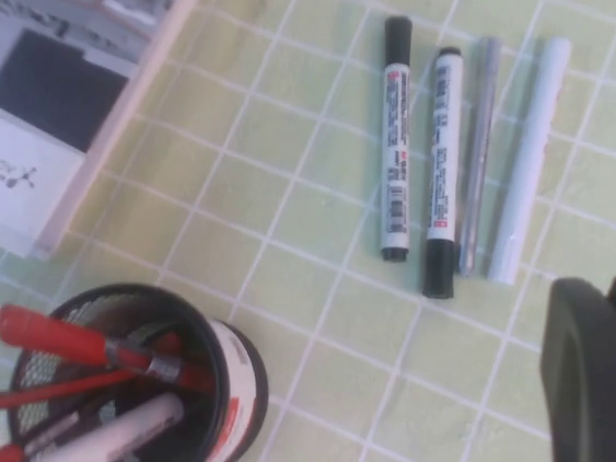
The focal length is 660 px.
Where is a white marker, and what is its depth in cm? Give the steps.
Position in the image: (516, 215)
Opposite edges: (500, 282), (559, 37)
Size in the image = √((559 − 500)² + (282 − 37)²) = 252 px
True size ≈ 14.4 cm
Depth = focal length × true size / size in the image = 660 × 14.4 / 252 = 37.7 cm
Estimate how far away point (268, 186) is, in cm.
38.8
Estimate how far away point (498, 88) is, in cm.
38.9
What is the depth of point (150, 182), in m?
0.395
